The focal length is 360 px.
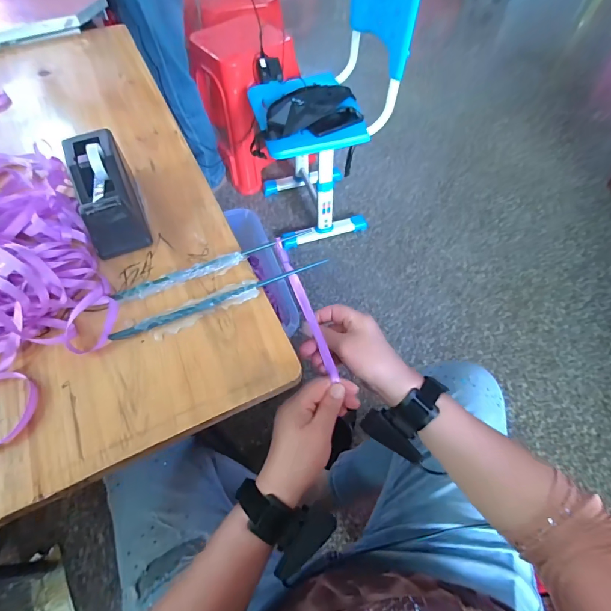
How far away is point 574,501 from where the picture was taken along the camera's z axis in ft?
1.080

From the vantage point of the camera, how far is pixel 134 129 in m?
0.556

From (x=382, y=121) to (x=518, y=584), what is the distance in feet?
3.449

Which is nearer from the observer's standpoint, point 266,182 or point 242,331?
point 242,331

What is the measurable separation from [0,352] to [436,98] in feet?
6.582

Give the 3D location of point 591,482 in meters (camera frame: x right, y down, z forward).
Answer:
(0.720, 0.446, 0.919)

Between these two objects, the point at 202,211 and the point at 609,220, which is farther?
the point at 609,220

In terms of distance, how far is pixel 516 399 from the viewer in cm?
104.7

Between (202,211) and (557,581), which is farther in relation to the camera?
(202,211)

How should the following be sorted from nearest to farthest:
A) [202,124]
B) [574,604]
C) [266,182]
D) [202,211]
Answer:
[574,604] → [202,211] → [202,124] → [266,182]

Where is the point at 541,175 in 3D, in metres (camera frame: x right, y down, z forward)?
(0.963, -0.529, 1.489)

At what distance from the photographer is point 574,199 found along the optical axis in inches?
56.01

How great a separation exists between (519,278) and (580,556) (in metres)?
1.116

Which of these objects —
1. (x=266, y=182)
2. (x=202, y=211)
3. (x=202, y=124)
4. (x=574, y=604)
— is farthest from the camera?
(x=266, y=182)

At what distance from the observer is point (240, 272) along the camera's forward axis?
40.9 centimetres

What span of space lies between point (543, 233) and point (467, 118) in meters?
0.710

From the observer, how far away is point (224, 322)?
37.5cm

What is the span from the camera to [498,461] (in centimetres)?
35.6

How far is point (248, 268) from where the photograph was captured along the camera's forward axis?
1.350 ft

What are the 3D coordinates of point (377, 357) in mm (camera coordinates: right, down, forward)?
(81, 59, 413)

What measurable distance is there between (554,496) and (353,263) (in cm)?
103.1

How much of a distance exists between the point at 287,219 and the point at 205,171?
35.1cm

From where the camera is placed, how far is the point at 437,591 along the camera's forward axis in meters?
0.374
